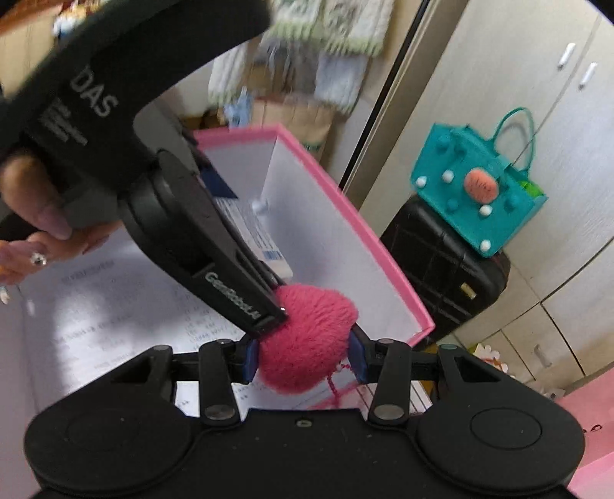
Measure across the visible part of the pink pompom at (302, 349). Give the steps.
True size: about 5.3 cm
Endpoints: (290, 394), (320, 288)
Size in the image = sqrt((320 - 290)^2 + (394 - 288)^2) = 110 px
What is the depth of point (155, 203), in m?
0.075
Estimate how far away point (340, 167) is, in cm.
127.2
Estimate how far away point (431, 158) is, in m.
0.614
